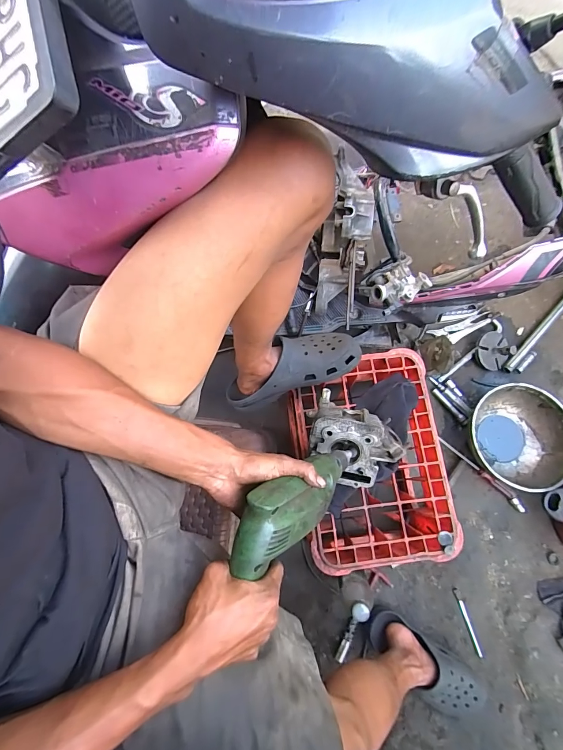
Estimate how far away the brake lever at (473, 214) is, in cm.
34.7
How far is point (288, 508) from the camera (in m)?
0.404
